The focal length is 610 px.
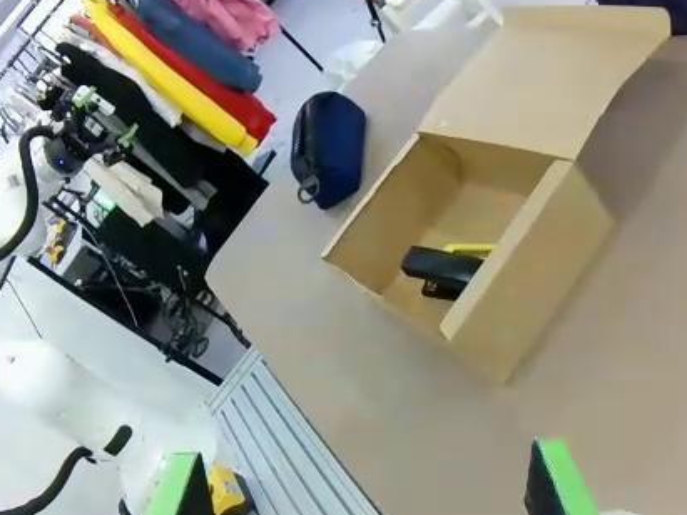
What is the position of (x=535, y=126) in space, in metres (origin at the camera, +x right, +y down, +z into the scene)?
(0.173, -0.120, 0.522)

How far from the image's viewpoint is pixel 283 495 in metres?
0.809

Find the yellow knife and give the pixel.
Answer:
[468,249]

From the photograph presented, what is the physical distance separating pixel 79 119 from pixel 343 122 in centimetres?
43.0

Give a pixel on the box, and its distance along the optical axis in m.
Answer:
(529, 275), 0.472 m

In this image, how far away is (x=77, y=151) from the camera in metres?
0.929

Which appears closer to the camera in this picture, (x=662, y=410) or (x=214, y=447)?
(x=662, y=410)

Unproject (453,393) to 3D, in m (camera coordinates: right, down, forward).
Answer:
(0.099, 0.122, 0.530)

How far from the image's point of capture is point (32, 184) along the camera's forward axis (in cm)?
88.2

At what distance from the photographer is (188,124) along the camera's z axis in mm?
1976

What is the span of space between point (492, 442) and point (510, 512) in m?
0.067

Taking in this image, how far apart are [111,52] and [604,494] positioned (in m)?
1.917

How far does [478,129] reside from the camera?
581mm

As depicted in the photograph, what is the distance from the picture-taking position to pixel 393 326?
64.4 cm

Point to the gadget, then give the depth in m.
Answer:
(437, 270), 0.572 m

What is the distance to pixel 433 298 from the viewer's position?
62.3 cm

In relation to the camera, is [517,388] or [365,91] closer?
[517,388]

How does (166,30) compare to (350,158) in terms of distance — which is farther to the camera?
(166,30)

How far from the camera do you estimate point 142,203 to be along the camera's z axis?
201.4 centimetres

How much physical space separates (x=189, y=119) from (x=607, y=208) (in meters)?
1.677
